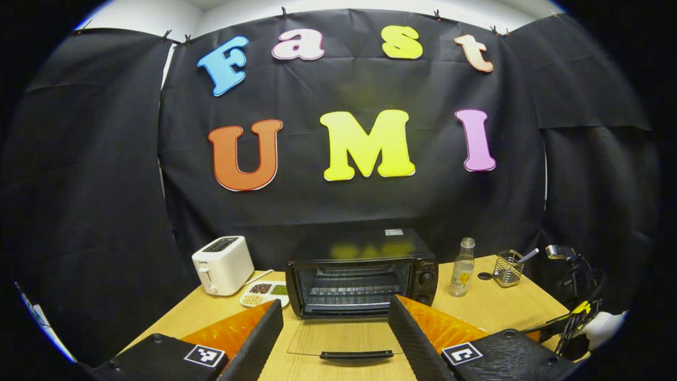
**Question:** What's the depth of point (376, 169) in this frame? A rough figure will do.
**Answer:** 819 millimetres

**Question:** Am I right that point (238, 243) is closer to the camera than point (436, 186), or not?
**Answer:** Yes

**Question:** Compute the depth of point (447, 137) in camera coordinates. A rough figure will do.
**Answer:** 792 millimetres

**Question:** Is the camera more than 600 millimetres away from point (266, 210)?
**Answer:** Yes

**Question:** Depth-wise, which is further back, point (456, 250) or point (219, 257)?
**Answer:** Point (456, 250)

